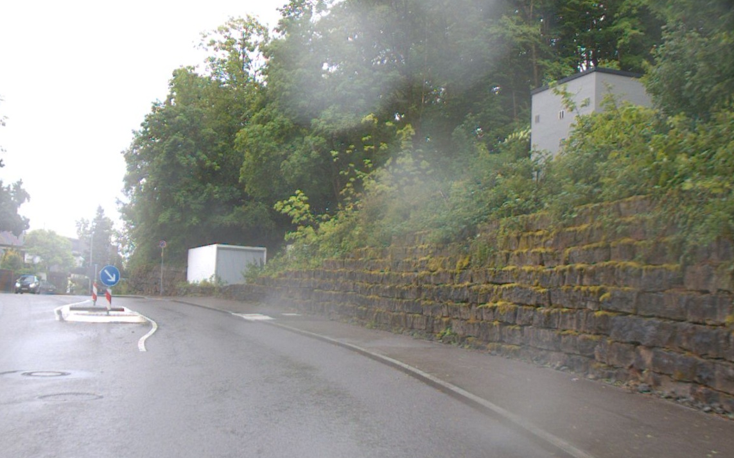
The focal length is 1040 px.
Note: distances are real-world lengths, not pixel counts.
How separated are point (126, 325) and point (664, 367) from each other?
19714 mm

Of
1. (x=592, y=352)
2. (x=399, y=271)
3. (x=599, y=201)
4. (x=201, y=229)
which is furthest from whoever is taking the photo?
(x=201, y=229)

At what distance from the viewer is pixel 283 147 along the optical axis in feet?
163

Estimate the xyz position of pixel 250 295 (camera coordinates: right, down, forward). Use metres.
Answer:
(-5.22, 2.84, 46.26)

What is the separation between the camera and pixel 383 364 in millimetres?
18924

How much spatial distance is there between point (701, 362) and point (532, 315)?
6238 millimetres

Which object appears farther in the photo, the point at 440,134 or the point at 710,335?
the point at 440,134

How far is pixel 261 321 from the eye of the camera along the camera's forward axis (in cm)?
3329

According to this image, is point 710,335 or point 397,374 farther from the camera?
point 397,374

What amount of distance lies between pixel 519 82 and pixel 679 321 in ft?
133

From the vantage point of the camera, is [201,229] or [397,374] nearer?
[397,374]

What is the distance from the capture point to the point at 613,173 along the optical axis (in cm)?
1774

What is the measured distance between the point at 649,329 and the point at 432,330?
11487 mm

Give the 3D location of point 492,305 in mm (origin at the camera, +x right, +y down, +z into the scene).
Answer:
(2556, 1487, 21364)

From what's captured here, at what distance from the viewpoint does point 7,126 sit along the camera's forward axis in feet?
237

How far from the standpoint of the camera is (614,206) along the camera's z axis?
17.5 meters

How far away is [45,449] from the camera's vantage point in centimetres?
896

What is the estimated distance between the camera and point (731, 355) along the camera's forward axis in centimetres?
1189

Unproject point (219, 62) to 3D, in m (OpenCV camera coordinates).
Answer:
(-11.26, -12.14, 79.49)

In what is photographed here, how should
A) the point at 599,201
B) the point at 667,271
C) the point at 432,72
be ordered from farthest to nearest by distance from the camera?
the point at 432,72 > the point at 599,201 > the point at 667,271

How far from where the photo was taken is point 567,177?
20.7m

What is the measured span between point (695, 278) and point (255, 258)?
46391mm

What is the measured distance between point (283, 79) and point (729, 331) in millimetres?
40205
